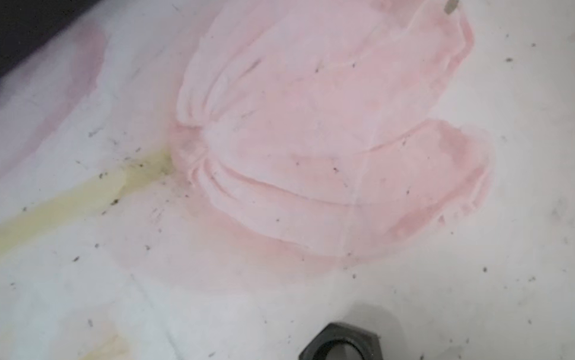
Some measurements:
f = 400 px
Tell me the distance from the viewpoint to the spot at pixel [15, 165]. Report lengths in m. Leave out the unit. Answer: 0.179
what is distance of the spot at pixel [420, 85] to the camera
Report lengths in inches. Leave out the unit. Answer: 5.2
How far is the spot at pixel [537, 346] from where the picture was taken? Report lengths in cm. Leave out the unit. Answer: 9.4
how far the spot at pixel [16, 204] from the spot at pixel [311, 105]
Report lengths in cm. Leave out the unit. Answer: 11.1
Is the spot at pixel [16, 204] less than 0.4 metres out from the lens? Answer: yes
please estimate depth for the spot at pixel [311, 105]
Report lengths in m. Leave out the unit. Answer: 0.144
